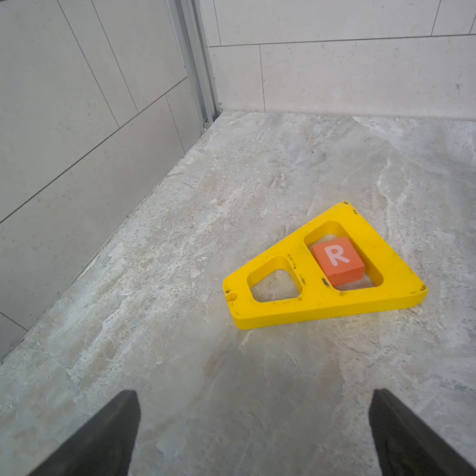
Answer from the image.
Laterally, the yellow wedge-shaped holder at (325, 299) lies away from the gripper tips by 43 mm to the right.
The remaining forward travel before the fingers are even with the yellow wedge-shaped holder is 81 mm.
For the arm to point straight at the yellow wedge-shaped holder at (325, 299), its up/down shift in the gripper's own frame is 27 mm down.
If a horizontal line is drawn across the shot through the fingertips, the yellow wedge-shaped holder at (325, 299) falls above it.
